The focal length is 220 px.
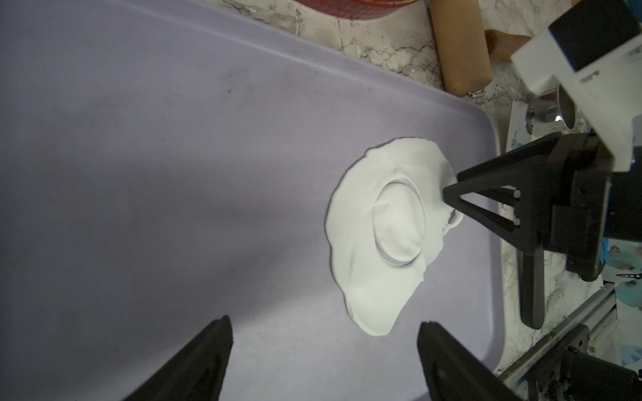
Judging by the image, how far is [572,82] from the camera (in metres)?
0.13

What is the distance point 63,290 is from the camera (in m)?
0.10

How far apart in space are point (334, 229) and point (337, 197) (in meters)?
0.02

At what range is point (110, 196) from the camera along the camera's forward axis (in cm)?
11.1

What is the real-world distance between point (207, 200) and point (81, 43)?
0.292ft

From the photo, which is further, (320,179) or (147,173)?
(320,179)

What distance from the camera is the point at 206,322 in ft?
0.42

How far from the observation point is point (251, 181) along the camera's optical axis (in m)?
0.14

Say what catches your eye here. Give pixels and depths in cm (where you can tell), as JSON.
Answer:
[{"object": "metal ring cutter", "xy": [552, 115]}, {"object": "wooden roller", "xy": [458, 44], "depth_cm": 21.6}]

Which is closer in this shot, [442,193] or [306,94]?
[306,94]

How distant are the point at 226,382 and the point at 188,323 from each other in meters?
0.04

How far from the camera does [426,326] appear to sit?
89 mm

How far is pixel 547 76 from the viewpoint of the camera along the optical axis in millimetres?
133

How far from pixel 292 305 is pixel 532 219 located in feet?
0.55

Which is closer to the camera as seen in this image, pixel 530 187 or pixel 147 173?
pixel 147 173

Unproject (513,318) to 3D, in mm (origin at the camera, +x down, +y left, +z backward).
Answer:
(136, -241, -286)

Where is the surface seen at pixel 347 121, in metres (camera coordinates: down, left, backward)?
(-0.062, -0.019, -0.180)

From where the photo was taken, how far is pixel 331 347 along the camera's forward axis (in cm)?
16.3
